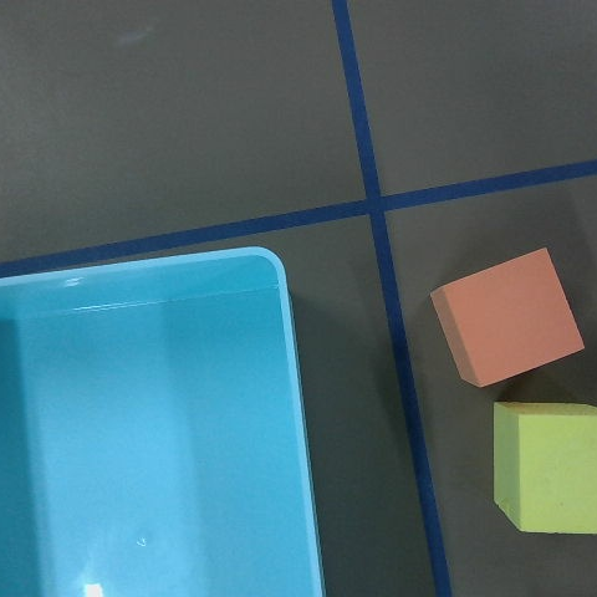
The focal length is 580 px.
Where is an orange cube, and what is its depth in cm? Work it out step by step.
Position in the image: (508, 320)
Edges: (487, 268), (525, 370)
Span in pixels = √((525 − 487)² + (370 − 268)²) = 109 px
Actual span ≈ 6.0 cm
Depth = focal length × actual span / span in pixels = 580 × 6.0 / 109 = 31.9 cm
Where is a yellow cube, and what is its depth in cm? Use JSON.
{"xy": [562, 463], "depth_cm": 32.0}
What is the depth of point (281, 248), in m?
0.386
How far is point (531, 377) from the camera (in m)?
0.378
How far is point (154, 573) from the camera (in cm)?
37.5
